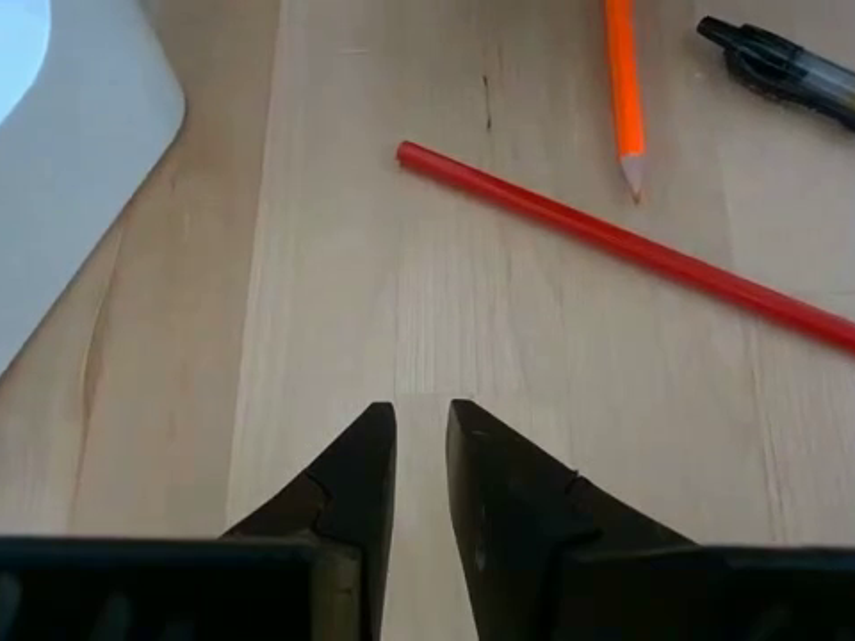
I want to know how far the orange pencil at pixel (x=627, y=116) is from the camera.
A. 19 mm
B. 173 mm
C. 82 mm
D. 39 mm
B.
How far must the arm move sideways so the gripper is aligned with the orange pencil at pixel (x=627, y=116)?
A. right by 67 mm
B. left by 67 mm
A.
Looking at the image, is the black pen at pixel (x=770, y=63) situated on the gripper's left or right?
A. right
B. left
A.
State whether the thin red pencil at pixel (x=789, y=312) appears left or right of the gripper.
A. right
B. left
A.
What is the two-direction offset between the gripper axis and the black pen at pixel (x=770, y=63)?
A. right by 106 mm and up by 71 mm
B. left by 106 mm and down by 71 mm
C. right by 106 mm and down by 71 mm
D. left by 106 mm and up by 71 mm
A.
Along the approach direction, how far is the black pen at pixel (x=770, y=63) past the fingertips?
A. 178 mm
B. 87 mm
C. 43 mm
B.
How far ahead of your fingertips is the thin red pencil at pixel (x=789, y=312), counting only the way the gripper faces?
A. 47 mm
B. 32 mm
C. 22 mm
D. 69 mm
A.
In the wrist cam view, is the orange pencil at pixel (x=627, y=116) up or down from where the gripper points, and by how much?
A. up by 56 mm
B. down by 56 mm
A.
